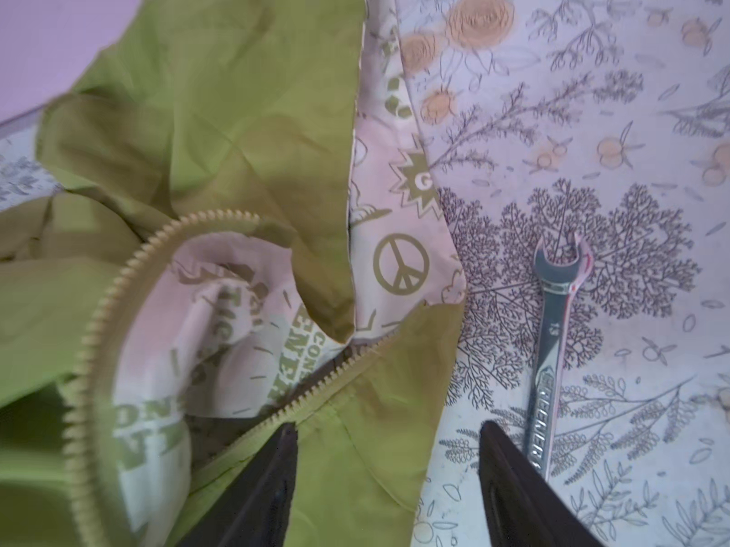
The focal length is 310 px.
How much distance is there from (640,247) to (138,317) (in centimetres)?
20.2

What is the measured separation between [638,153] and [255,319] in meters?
0.19

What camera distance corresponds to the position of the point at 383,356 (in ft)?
0.48

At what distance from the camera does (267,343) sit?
15.2cm

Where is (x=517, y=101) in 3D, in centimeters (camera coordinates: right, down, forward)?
(8.5, -8.9, 16.2)

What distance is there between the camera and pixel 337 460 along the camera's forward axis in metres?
0.14

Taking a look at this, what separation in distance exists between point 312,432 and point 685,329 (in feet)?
0.56

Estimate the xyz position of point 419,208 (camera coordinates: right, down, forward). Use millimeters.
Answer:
(31, -34, 169)

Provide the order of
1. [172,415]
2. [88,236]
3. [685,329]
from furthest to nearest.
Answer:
[88,236] → [685,329] → [172,415]

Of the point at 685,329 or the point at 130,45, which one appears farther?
the point at 130,45

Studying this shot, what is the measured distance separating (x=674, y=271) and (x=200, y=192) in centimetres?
24.5

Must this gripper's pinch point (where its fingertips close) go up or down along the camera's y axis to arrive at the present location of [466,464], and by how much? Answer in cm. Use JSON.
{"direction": "down", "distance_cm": 3.6}

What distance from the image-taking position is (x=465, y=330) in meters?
0.15

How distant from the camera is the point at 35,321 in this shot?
120 millimetres

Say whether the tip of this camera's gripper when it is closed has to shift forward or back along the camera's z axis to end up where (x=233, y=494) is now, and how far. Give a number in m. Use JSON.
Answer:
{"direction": "back", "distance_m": 0.026}

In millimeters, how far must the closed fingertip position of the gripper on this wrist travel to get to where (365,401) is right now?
48

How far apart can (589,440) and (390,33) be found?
23.9cm

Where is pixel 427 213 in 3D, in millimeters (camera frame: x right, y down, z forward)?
(35, -31, 166)

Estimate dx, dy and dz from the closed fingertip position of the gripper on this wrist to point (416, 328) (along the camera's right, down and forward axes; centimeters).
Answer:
(1.9, -2.4, 5.2)

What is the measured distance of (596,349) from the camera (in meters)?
0.13

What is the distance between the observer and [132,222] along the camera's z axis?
0.594ft

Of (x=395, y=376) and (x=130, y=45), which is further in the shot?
(x=130, y=45)

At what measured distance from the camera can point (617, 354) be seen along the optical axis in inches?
5.18

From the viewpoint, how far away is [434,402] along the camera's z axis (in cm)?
14.0

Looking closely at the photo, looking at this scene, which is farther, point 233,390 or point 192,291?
point 233,390

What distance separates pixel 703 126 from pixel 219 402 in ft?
0.86

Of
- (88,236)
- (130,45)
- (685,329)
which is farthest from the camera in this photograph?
(130,45)
